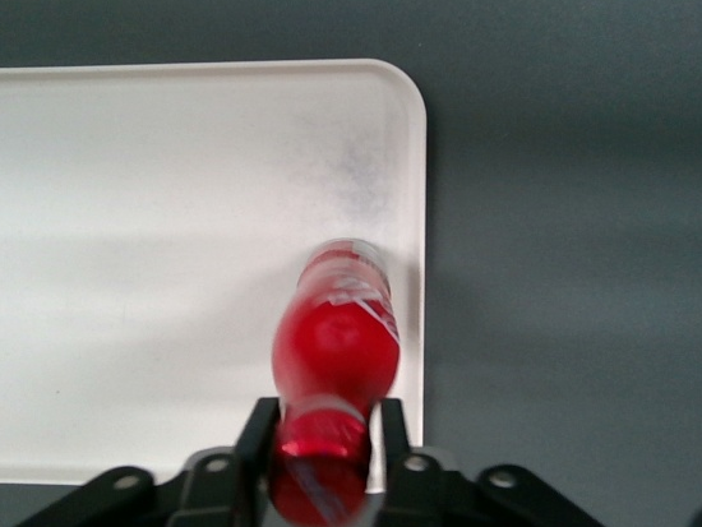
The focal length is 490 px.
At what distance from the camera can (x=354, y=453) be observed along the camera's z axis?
0.422ft

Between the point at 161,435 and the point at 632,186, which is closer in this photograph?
the point at 632,186

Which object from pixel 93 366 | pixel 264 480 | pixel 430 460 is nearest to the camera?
pixel 430 460

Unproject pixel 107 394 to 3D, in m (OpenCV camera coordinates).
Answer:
(-0.160, 0.087, 0.324)

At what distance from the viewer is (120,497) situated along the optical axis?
0.324 ft

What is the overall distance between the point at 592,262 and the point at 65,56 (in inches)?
13.30

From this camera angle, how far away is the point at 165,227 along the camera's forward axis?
0.995ft

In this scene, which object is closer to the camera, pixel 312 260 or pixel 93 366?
pixel 312 260

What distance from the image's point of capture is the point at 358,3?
0.903 feet

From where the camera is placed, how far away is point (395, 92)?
0.280m

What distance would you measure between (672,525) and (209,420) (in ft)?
1.023

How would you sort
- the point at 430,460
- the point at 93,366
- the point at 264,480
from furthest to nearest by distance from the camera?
the point at 93,366 > the point at 264,480 > the point at 430,460

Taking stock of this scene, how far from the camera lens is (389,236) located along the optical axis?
0.970ft

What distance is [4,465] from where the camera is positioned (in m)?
0.337

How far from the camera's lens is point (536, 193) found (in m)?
0.289

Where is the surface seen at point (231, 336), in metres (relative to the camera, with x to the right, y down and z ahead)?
(-0.076, 0.046, 0.313)

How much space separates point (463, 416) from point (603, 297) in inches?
4.47

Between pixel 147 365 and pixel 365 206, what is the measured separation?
0.175 m

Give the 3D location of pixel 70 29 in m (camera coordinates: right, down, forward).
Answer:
(-0.165, -0.138, 0.285)

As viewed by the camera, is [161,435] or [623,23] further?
[161,435]

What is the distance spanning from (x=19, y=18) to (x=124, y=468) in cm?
29.7

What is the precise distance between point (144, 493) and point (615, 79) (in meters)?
0.301

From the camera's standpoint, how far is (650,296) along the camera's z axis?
0.973 ft
